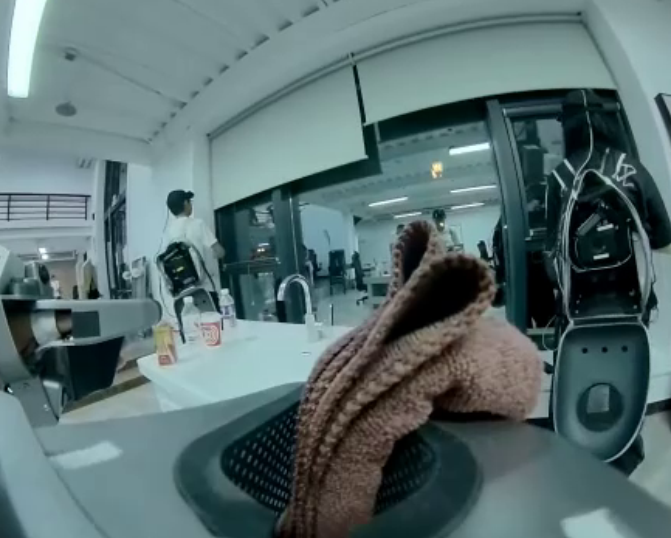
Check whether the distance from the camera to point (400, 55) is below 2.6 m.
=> Yes
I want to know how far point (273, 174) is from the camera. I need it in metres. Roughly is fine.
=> 1.8
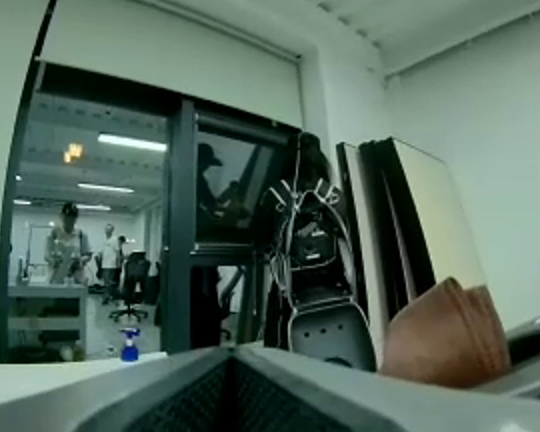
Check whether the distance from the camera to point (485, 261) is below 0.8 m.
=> No
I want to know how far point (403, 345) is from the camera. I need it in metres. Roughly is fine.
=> 0.2
